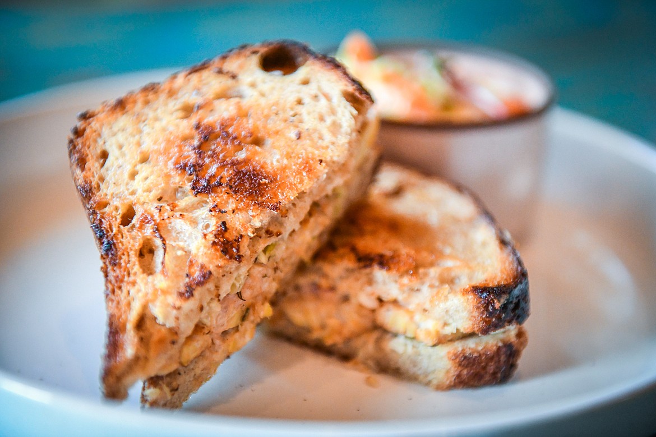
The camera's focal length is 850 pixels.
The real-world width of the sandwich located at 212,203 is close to 7.3 centimeters.
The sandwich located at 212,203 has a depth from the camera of 22.6 centimeters.
